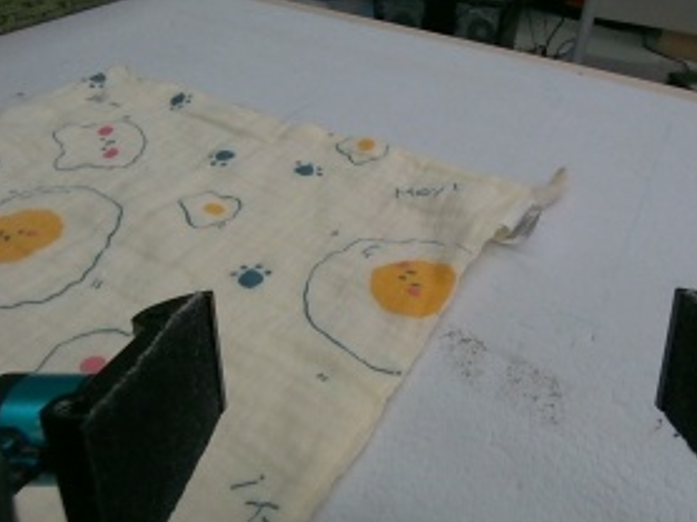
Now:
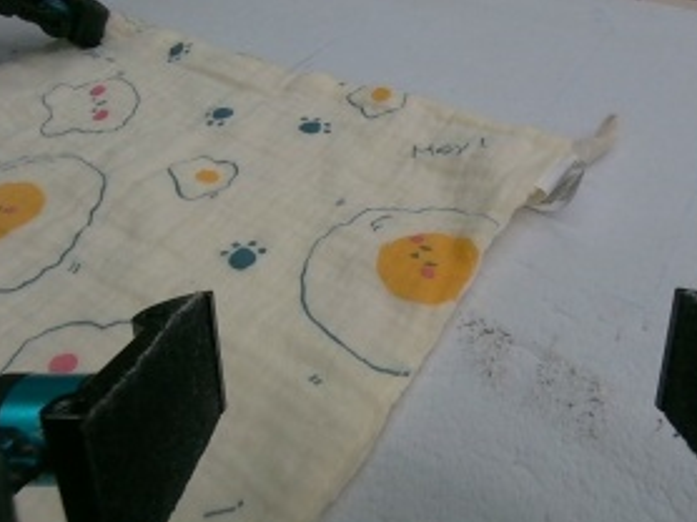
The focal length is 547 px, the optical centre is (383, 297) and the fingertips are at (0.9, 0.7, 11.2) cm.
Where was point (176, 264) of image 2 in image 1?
[191, 282]
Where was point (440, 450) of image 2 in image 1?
[429, 434]
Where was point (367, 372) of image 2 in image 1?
[366, 371]
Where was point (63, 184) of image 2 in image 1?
[80, 212]
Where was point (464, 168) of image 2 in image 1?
[441, 208]
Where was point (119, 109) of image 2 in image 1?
[127, 148]
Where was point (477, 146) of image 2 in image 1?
[451, 190]
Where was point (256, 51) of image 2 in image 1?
[251, 103]
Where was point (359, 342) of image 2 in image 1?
[358, 347]
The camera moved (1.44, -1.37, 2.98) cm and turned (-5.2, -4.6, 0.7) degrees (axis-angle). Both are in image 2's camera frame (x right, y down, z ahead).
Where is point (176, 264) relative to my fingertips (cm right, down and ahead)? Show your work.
In image 1: (191, 282)
Lens distortion: small
Without the rotation = (191, 282) rotated by (5.2, 4.6, -0.7) degrees = (238, 235)
Parallax in x = 238 − 176 = 62 px
Pixels from centre = 238 − 383 = -145 px
Depth = (focal length × move right − pixels from centre × move ahead) / parallax = (547 × 1.44 − (-145) × 2.98) / 62 = (787.68 − (-432.1)) / 62 = 1219.78 / 62 = 19.7 cm
Right of the camera = (x − centre x) × depth / focal length = (176 − 383) × 19.7 / 547 = -7.5 cm
Down from the camera = (y − centre y) × depth / focal length = (264 − 297) × 19.7 / 547 = -1.2 cm
From the fingertips = (right, down, depth) − fingertips = (-7.5, -1.2, 19.7) − (0.9, 0.7, 11.2) = (-8.4, -1.9, 8.5) cm
Between the fingers? no
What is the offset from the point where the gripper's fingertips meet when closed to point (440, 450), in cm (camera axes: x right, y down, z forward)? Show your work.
In image 1: (429, 434)
Lens distortion: small
Without the rotation = (429, 434) rotated by (5.2, 4.6, -0.7) degrees = (474, 383)
Parallax in y = 383 − 450 = -67 px
Pixels from centre = 383 − 297 = 86 px
Depth = (focal length × move down − pixels from centre × move ahead) / parallax = (547 × (-1.37) − 86 × 2.98) / (-67) = (-749.39 − 256.28) / (-67) = -1005.67 / (-67) = 15.0 cm
Right of the camera = (x − centre x) × depth / focal length = (440 − 383) × 15.0 / 547 = 1.6 cm
Down from the camera = (y − centre y) × depth / focal length = (450 − 297) × 15.0 / 547 = 4.2 cm
From the fingertips = (right, down, depth) − fingertips = (1.6, 4.2, 15.0) − (0.9, 0.7, 11.2) = (0.7, 3.5, 3.8) cm
Between the fingers? no
